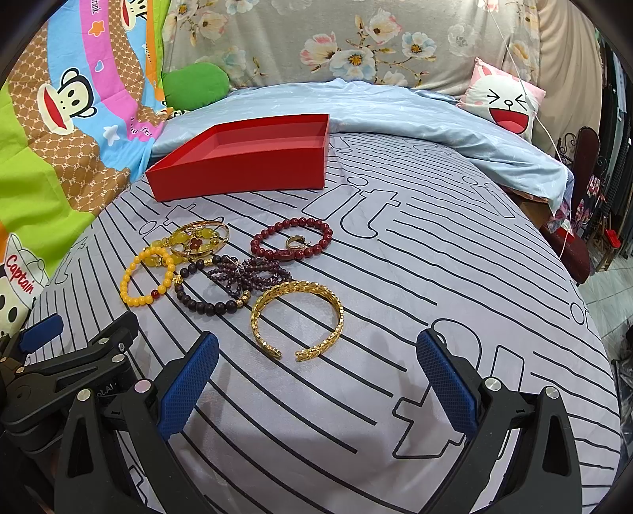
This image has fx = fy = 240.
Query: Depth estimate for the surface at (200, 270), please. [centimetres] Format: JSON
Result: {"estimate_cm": 19.1}
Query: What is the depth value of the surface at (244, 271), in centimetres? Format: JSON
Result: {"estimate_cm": 17.0}
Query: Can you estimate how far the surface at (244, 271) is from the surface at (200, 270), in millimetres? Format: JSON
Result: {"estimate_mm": 52}
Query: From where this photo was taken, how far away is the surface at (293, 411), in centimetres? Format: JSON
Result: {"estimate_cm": 11.3}
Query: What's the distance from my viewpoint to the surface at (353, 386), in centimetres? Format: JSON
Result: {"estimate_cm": 12.2}
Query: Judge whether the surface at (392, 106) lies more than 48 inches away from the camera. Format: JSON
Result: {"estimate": false}
